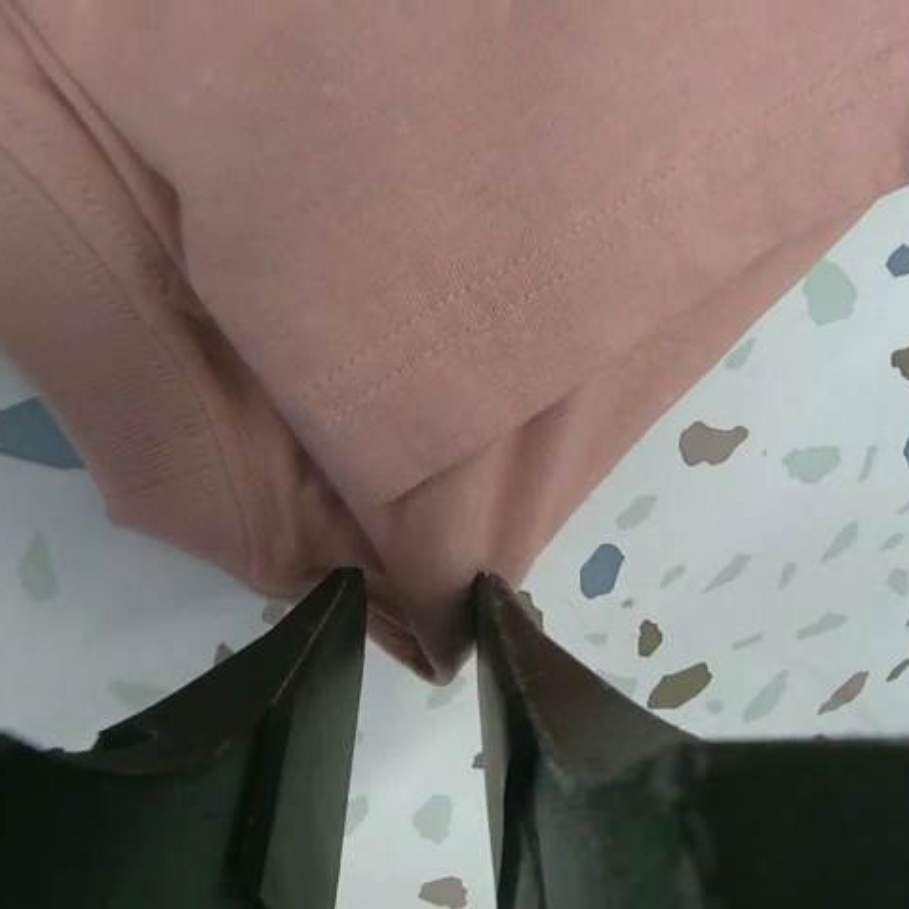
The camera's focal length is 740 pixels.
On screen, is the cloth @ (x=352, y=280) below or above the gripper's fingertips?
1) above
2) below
1) above
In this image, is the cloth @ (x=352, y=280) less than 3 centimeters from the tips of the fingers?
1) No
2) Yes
1) No
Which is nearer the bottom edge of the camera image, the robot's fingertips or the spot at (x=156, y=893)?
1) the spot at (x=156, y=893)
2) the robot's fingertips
1) the spot at (x=156, y=893)
